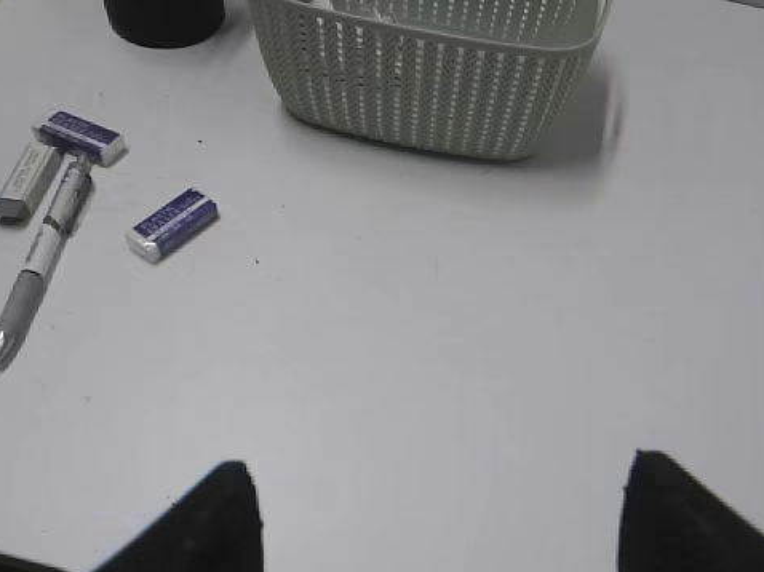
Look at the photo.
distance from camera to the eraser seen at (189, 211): 43.4 centimetres
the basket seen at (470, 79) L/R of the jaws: Right
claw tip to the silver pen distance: 38.0 centimetres
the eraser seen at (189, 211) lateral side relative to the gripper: Left
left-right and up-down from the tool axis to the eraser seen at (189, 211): Left 13.5 centimetres, down 3.5 centimetres
